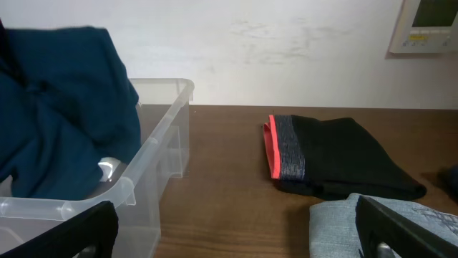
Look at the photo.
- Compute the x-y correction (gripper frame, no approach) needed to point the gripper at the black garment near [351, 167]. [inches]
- right: 7.4 in / down: 5.1 in
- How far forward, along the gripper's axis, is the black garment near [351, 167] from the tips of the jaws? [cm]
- about 22.6 cm
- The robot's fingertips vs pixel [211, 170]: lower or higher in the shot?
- lower
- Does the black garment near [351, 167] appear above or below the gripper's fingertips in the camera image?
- above
